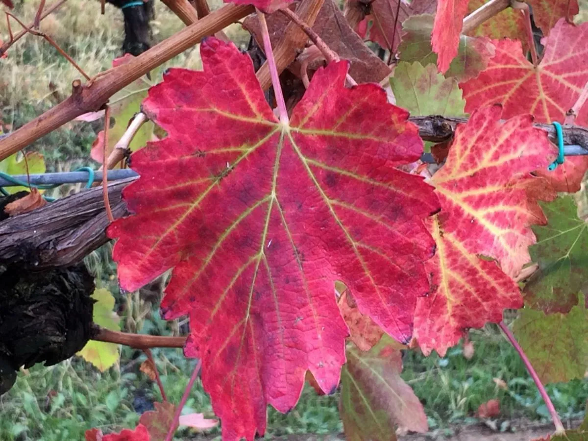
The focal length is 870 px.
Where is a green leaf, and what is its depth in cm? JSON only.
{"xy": [426, 56], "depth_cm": 55.8}
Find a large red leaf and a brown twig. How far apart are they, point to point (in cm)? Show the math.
Large red leaf: at (494, 185), depth ≈ 40.4 cm
Brown twig: at (105, 165), depth ≈ 40.7 cm
Offset in the image plane ≈ 18.2 cm
Depth offset = 40.7 - 40.4 = 0.3 cm
Total distance = √(offset in the image plane² + depth offset²) = √(18.2² + 0.3²) = 18.2 cm
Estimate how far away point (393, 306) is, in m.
0.356
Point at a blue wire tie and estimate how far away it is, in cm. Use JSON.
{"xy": [559, 147], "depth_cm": 43.2}
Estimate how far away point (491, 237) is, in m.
0.406
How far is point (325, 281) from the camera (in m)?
0.364
